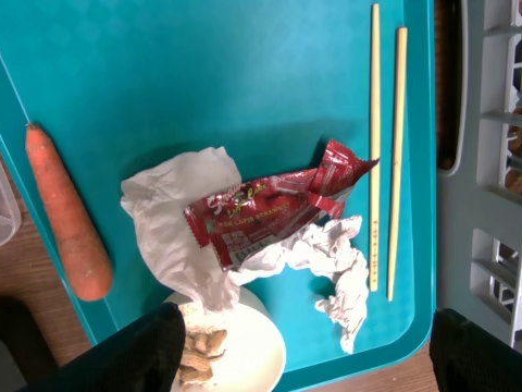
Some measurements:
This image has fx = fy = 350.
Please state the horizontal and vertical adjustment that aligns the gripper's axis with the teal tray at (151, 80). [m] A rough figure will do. 0.11m left / 0.04m up.
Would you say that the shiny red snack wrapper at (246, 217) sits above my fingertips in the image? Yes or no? Yes.
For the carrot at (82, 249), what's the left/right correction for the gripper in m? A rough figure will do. 0.16m left.
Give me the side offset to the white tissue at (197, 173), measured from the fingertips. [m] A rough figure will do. 0.08m left.
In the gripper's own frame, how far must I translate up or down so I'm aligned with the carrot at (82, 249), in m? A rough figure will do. 0.07m down.
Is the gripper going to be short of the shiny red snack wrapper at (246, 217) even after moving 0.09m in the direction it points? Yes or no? Yes.
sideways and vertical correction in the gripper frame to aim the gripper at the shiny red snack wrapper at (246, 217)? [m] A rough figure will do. 0.04m left / 0.05m down.
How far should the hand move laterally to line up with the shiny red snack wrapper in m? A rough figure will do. 0.04m left.
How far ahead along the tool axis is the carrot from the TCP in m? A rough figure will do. 0.13m.
